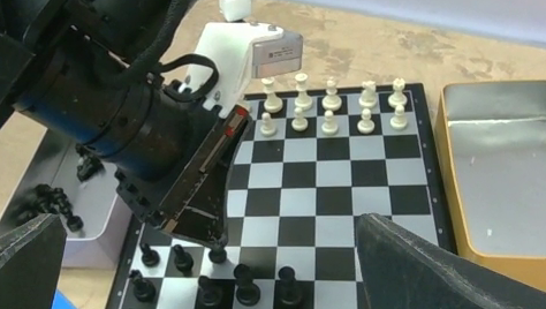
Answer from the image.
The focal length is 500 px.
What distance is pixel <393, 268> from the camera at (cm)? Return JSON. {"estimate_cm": 12.5}
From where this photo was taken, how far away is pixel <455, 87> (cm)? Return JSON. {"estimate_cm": 48.6}
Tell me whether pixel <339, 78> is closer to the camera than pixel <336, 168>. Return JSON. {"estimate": false}
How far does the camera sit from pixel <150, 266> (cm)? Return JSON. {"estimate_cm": 42.3}
